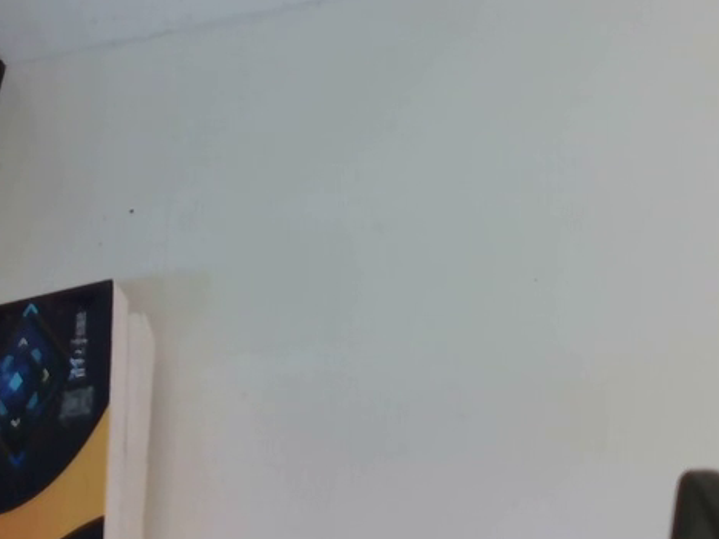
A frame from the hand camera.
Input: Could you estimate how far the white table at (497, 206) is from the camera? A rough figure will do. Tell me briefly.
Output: Somewhere near 478 millimetres.
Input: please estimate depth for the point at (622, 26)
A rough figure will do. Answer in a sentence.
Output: I'd estimate 546 millimetres.
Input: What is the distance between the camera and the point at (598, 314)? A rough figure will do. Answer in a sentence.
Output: That's 425 millimetres.
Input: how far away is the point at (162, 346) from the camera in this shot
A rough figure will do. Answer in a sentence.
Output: I'd estimate 463 millimetres.
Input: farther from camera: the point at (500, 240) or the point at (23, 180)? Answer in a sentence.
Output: The more distant is the point at (23, 180).
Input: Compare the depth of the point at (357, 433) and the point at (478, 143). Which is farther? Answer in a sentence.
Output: The point at (478, 143) is deeper.
